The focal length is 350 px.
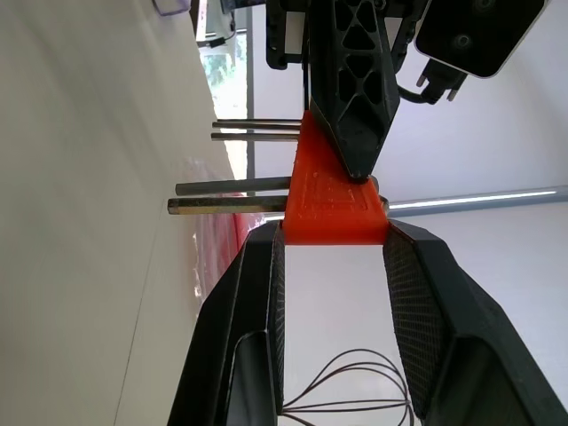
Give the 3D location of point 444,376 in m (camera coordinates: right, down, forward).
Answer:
(0.030, 0.029, 0.062)

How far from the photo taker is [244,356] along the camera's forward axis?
60 mm

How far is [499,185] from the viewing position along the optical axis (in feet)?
3.018

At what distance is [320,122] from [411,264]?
0.178ft

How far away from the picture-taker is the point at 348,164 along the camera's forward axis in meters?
0.102

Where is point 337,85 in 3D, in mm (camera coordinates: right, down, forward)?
(17, -37, 102)

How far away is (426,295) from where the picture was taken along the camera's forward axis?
0.218 ft

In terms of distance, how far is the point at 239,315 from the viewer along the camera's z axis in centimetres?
6.3

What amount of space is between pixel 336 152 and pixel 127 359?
24.5 centimetres

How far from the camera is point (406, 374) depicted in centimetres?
7.5

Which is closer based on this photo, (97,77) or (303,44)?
(303,44)

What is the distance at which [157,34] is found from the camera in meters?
0.450

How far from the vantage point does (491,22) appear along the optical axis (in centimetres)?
13.2

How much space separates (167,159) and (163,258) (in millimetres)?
119

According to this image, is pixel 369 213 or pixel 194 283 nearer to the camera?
pixel 369 213

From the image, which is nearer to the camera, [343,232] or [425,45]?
[343,232]

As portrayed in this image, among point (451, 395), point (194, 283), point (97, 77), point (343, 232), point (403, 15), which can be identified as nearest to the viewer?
point (451, 395)

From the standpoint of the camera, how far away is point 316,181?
0.101m

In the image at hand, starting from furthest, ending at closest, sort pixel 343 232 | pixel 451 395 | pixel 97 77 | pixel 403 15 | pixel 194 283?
pixel 194 283, pixel 97 77, pixel 403 15, pixel 343 232, pixel 451 395

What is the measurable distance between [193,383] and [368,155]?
75mm

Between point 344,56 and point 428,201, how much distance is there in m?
0.896

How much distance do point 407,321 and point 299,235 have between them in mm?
33

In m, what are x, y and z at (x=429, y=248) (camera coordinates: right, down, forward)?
(0.032, 0.008, 0.075)
